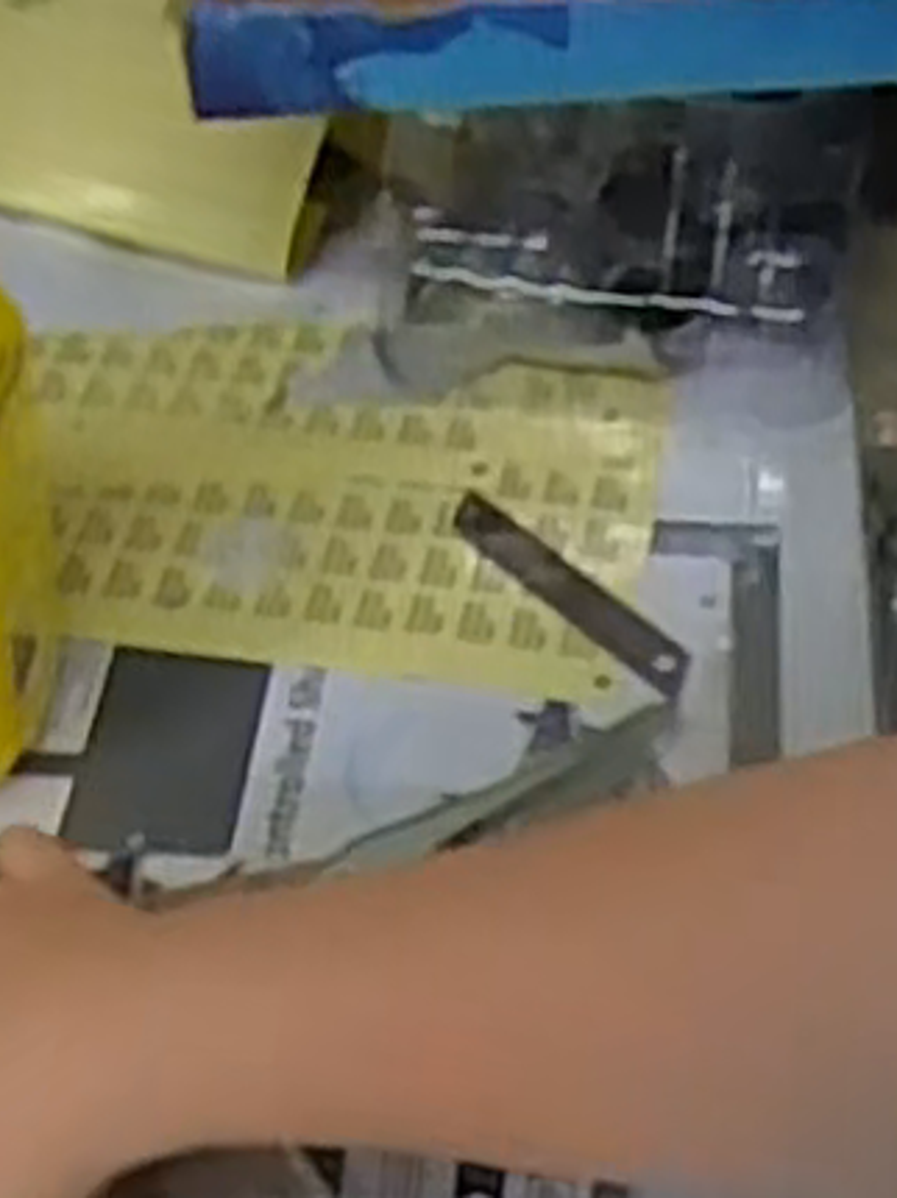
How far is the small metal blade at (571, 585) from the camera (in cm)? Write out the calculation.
Opposite edges: (458, 503), (683, 681)
Physical size ≈ 8.4 cm
Size in the image = sqrt((683 - 458)^2 + (681 - 503)^2) = 287 px
Focal length ≈ 1970 px
Distance from the camera = focal length * physical size / size in the image = 1970 * 8.4 / 287 = 57.7 cm
